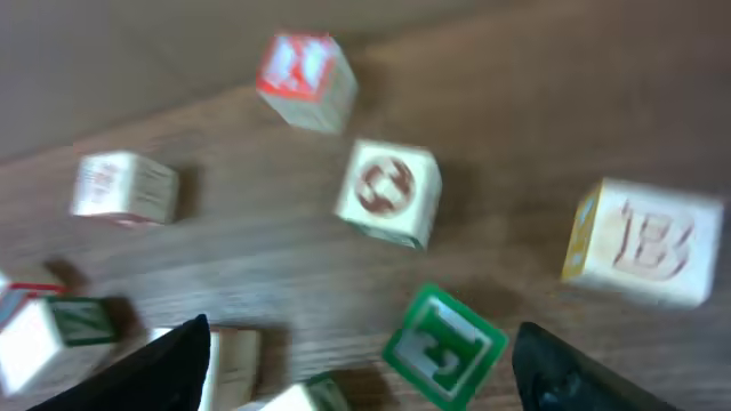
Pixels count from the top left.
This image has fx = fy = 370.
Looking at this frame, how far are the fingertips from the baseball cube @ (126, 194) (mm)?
148mm

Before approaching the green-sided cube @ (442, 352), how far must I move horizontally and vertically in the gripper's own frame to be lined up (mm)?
Right 26mm / down 23mm

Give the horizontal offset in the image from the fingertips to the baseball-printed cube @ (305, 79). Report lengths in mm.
Left 26mm

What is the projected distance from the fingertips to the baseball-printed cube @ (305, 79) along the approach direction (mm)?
106mm

